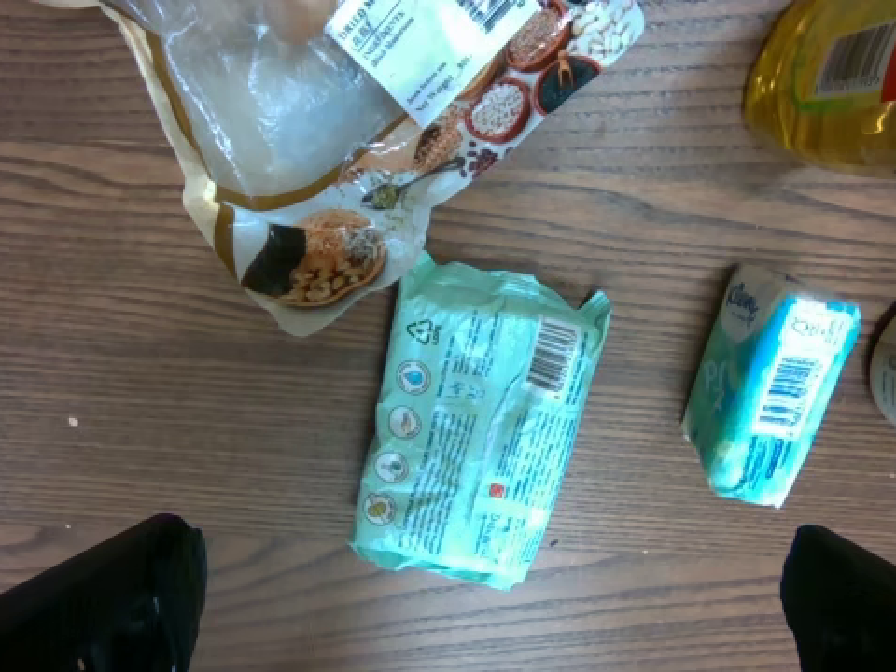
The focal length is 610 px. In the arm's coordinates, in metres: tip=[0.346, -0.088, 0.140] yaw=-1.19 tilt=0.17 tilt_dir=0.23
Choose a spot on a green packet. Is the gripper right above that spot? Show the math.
Green packet: at (493, 351)
Going straight down, the gripper lands at: (478, 332)
Offset right in the image ≈ 0.006 m
Offset up in the image ≈ -0.008 m
Image right, in the arm's axes = (cos(yaw), sin(yaw)) = (cos(-1.19), sin(-1.19)) = (0.372, -0.928)
Image up, in the arm's axes = (-sin(yaw), cos(yaw)) = (0.928, 0.372)
Move = offset right * image right + offset up * image up = 0.006 * (0.372, -0.928) + (-0.008) * (0.928, 0.372) = (-0.005, -0.009) m
Target = tip + move = (0.346, -0.088) + (-0.005, -0.009) = (0.341, -0.097) m
Distance to move = sqrt((-0.005)^2 + (-0.009)^2) = 0.010 m
Lined up (within 0.02 m)? 0.010 < 0.02, so yes
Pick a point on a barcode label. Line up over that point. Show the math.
Barcode label: at (555, 351)
Going straight down, the gripper lands at: (478, 332)
Offset right in the image ≈ 0.028 m
Offset up in the image ≈ -0.008 m
Image right, in the arm's axes = (cos(yaw), sin(yaw)) = (cos(-1.19), sin(-1.19)) = (0.372, -0.928)
Image up, in the arm's axes = (-sin(yaw), cos(yaw)) = (0.928, 0.372)
Move = offset right * image right + offset up * image up = 0.028 * (0.372, -0.928) + (-0.008) * (0.928, 0.372) = (0.003, -0.029) m
Target = tip + move = (0.346, -0.088) + (0.003, -0.029) = (0.349, -0.117) m
Distance to move = sqrt(0.003^2 + (-0.029)^2) = 0.029 m
Lined up before the move (within 0.02 m)? 0.029 >= 0.02, so no
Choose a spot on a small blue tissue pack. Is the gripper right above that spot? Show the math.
Small blue tissue pack: at (788, 327)
Going straight down, the gripper lands at: (478, 332)
Offset right in the image ≈ 0.096 m
Offset up in the image ≈ 0.010 m
Image right, in the arm's axes = (cos(yaw), sin(yaw)) = (cos(-1.19), sin(-1.19)) = (0.372, -0.928)
Image up, in the arm's axes = (-sin(yaw), cos(yaw)) = (0.928, 0.372)
Move = offset right * image right + offset up * image up = 0.096 * (0.372, -0.928) + 0.010 * (0.928, 0.372) = (0.045, -0.085) m
Target = tip + move = (0.346, -0.088) + (0.045, -0.085) = (0.391, -0.173) m
Distance to move = sqrt(0.045^2 + (-0.085)^2) = 0.096 m
Lined up (within 0.02 m)? 0.096 >= 0.02, so no
